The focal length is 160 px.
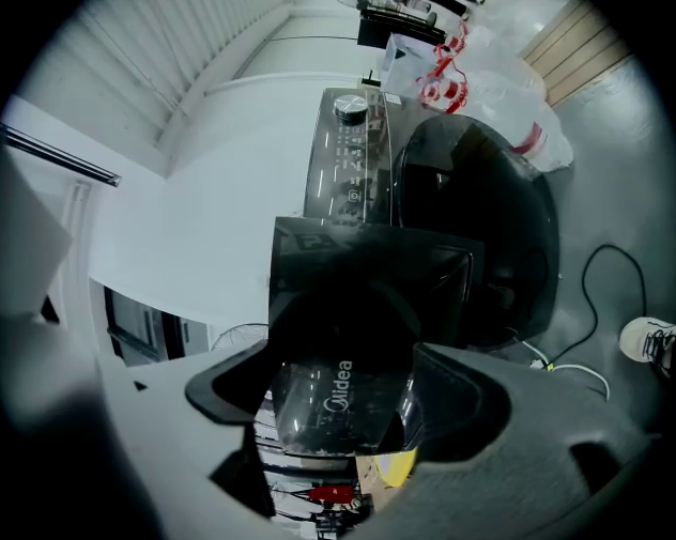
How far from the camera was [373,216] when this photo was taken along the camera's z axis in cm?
25.0

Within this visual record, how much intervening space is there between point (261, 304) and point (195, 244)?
2.356 feet

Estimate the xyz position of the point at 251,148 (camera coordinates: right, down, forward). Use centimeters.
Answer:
(-69.0, -97.2, 100.8)

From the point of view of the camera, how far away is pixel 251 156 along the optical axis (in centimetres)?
101.1

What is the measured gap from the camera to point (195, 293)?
100.7cm

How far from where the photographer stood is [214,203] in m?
1.000

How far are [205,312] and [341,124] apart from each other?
141.6cm

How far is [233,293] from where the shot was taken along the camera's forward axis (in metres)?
1.036

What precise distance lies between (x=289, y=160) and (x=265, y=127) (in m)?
0.448

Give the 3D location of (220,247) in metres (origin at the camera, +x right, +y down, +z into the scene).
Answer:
(-0.854, -0.160, 1.018)

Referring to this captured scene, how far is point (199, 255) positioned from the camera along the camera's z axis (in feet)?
3.294

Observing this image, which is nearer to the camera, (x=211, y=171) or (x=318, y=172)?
(x=318, y=172)

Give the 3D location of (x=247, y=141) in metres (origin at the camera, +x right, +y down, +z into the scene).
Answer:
(-0.744, -1.050, 1.003)

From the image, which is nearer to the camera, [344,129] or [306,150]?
[344,129]

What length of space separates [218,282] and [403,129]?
1.328m

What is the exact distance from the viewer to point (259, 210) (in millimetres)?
1033

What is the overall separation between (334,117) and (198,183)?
140.9cm

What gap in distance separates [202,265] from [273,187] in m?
0.792

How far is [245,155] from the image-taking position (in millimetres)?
1007

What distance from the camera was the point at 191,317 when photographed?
3.293 feet

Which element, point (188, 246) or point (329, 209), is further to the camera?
point (188, 246)
